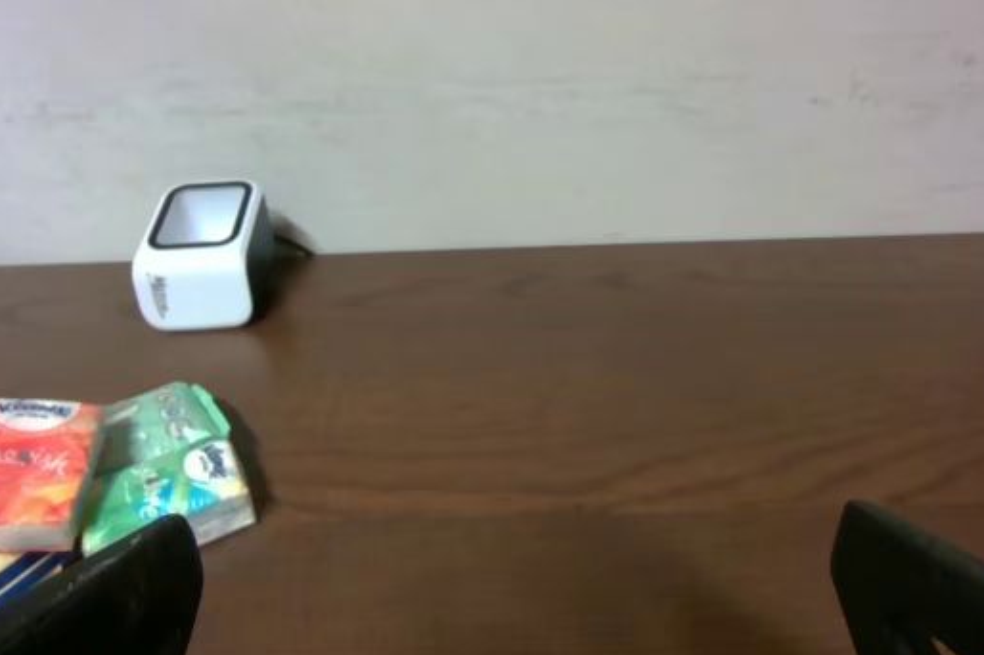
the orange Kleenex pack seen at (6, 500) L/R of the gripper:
left
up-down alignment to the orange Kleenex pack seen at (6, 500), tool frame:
down 9.8 cm
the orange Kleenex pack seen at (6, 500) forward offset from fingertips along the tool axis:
13.5 cm
